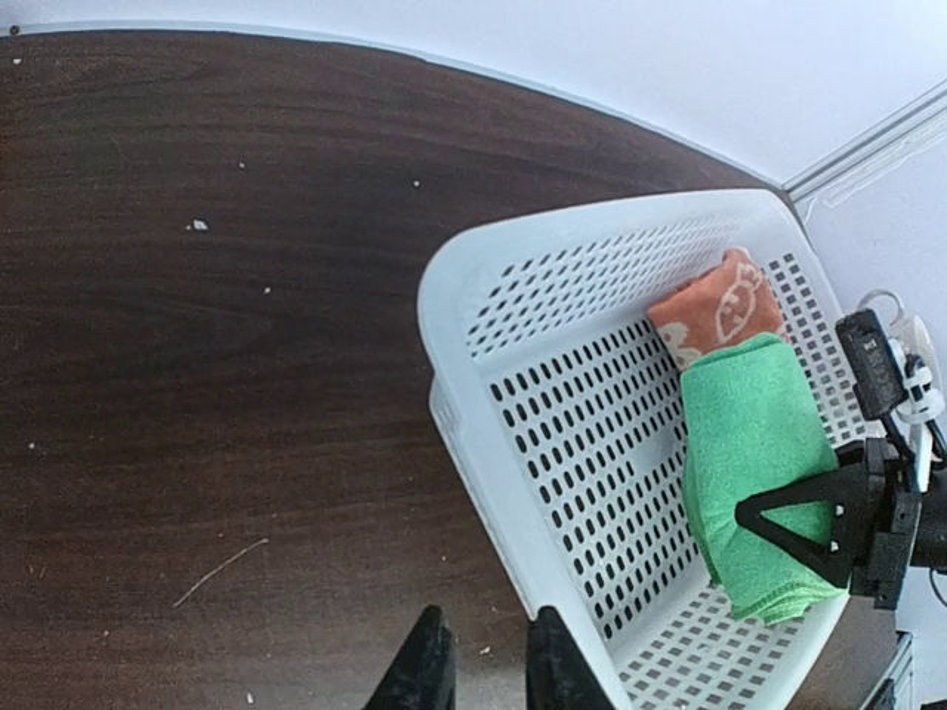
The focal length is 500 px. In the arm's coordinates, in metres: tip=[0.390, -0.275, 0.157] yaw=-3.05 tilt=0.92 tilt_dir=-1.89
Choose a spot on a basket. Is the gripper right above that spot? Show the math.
Basket: pixel (557, 407)
Where the gripper would land: (345, 587)
Gap right in the picture ≈ 0.118 m
Gap up in the picture ≈ 0.108 m
Picture right, in the arm's axes = (cos(yaw), sin(yaw)) = (cos(-3.05), sin(-3.05)) = (-0.996, -0.091)
Picture up, in the arm's axes = (-sin(yaw), cos(yaw)) = (0.091, -0.996)
Move = gap right · picture right + gap up · picture up = 0.118 · (-0.996, -0.091) + 0.108 · (0.091, -0.996) = (-0.108, -0.118) m
Goal = tip + move = (0.390, -0.275) + (-0.108, -0.118) = (0.282, -0.393) m
Length of the move = √((-0.108)² + (-0.118)²) = 0.160 m
Lined up (within 0.02 m)? 0.160 ≥ 0.02, so no
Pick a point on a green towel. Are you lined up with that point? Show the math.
Green towel: pixel (758, 440)
Where the gripper would land: (345, 587)
Gap right in the picture ≈ 0.191 m
Gap up in the picture ≈ 0.072 m
Picture right, in the arm's axes = (cos(yaw), sin(yaw)) = (cos(-3.05), sin(-3.05)) = (-0.996, -0.091)
Picture up, in the arm's axes = (-sin(yaw), cos(yaw)) = (0.091, -0.996)
Move = gap right · picture right + gap up · picture up = 0.191 · (-0.996, -0.091) + 0.072 · (0.091, -0.996) = (-0.184, -0.089) m
Goal = tip + move = (0.390, -0.275) + (-0.184, -0.089) = (0.206, -0.364) m
Length of the move = √((-0.184)² + (-0.089)²) = 0.204 m
Lined up (within 0.02 m)? 0.204 ≥ 0.02, so no
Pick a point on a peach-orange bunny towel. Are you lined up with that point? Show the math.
Peach-orange bunny towel: pixel (721, 309)
Where the gripper would land: (345, 587)
Gap right in the picture ≈ 0.223 m
Gap up in the picture ≈ 0.176 m
Picture right, in the arm's axes = (cos(yaw), sin(yaw)) = (cos(-3.05), sin(-3.05)) = (-0.996, -0.091)
Picture up, in the arm's axes = (-sin(yaw), cos(yaw)) = (0.091, -0.996)
Move = gap right · picture right + gap up · picture up = 0.223 · (-0.996, -0.091) + 0.176 · (0.091, -0.996) = (-0.206, -0.196) m
Goal = tip + move = (0.390, -0.275) + (-0.206, -0.196) = (0.184, -0.471) m
Length of the move = √((-0.206)² + (-0.196)²) = 0.284 m
Lined up (within 0.02 m)? 0.284 ≥ 0.02, so no
